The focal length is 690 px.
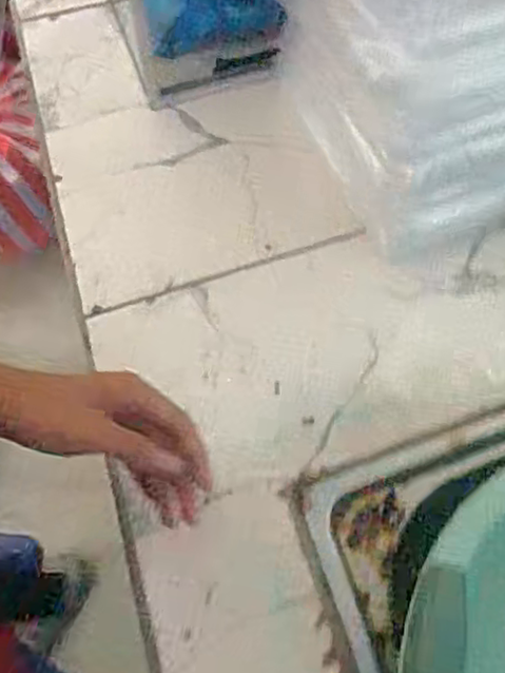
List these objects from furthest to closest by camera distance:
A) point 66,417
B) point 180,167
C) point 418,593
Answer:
point 180,167 → point 418,593 → point 66,417

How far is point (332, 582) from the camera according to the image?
52.0 centimetres

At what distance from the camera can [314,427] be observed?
22.10 inches

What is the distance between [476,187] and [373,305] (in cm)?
13.6

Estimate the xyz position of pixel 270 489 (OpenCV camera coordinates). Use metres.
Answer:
(0.015, 0.107, 0.538)

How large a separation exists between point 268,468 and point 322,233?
0.216m

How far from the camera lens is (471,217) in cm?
60.3

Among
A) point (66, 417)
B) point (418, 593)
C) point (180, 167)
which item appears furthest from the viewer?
point (180, 167)

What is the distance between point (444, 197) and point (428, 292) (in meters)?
0.085

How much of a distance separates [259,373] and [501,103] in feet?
0.946

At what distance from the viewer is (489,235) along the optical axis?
0.618m

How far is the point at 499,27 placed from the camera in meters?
0.468

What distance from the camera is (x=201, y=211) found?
65.2 cm

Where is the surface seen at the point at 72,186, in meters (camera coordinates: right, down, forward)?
(-0.173, -0.149, 0.664)

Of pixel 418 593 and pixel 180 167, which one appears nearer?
pixel 418 593

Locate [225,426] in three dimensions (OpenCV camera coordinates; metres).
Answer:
(-0.019, 0.064, 0.556)

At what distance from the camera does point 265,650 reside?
50.4cm

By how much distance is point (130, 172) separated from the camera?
0.671 meters

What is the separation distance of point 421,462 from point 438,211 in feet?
0.694

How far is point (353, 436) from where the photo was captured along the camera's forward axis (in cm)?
55.5

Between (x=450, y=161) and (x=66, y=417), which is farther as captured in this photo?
(x=450, y=161)

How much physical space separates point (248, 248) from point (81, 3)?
38.2 centimetres
